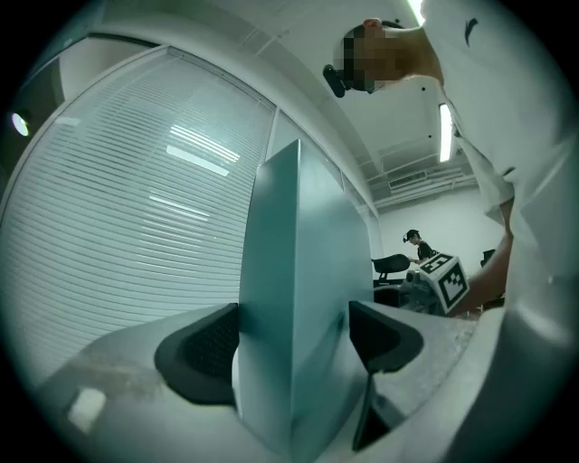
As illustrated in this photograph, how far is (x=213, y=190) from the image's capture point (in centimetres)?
49.5

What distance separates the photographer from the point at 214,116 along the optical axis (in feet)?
1.740

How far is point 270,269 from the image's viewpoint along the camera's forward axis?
67 mm

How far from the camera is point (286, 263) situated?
0.204 ft

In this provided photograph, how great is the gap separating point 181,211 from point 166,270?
0.685 ft

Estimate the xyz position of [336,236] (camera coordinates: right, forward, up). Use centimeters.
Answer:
(3.1, 9.3, -0.2)

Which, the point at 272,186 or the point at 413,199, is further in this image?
the point at 413,199

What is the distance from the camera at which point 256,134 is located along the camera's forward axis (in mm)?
714

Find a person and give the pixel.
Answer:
[417, 247]

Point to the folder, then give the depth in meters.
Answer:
(299, 235), 0.065 meters

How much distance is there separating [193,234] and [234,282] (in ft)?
0.778

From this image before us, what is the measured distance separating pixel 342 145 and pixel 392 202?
133.9 cm

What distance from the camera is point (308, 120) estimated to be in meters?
1.261

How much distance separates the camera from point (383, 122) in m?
1.628

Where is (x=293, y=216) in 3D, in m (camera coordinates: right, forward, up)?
(0.001, 0.068, 0.009)

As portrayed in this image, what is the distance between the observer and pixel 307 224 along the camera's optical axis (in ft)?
0.233

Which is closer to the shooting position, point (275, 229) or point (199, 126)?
point (275, 229)

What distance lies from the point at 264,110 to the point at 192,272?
1.141m

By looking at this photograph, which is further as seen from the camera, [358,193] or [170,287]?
[358,193]
